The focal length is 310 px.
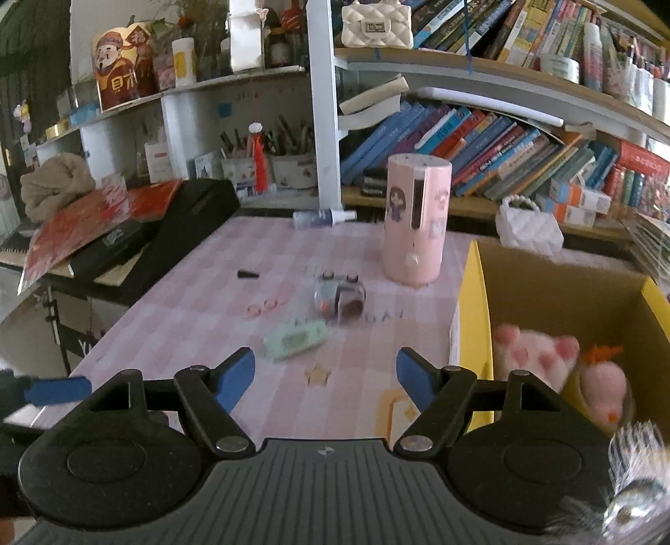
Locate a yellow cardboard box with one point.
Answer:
(475, 318)

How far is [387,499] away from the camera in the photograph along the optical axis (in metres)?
0.042

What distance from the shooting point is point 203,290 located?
0.431 meters

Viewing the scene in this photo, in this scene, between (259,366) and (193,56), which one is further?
(193,56)

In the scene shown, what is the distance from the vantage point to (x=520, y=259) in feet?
0.868

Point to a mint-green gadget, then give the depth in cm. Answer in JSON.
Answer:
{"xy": [297, 339], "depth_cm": 32.2}

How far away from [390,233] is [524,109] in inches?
15.99

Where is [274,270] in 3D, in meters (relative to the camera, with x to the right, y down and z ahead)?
(-0.074, -0.013, 0.468)

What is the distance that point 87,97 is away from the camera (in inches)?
26.46

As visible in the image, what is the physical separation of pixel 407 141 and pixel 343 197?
0.580 ft

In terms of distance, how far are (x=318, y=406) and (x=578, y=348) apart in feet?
0.795

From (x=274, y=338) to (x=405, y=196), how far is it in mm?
224

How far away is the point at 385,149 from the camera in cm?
59.6

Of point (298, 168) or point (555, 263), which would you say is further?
point (298, 168)

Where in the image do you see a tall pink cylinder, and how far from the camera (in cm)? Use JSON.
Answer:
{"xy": [416, 224], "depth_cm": 36.8}

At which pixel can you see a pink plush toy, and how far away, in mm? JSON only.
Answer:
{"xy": [536, 348], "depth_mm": 217}

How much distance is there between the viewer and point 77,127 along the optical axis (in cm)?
69.2

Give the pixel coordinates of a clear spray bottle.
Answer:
(322, 218)

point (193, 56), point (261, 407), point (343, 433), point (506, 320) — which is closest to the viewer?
point (343, 433)

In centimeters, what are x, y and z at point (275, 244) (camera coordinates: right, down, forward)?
(-8.5, -6.0, 54.0)

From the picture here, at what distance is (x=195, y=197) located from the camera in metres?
0.608

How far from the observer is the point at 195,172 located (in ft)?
2.495

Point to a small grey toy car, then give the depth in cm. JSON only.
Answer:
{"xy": [338, 297], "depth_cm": 35.4}
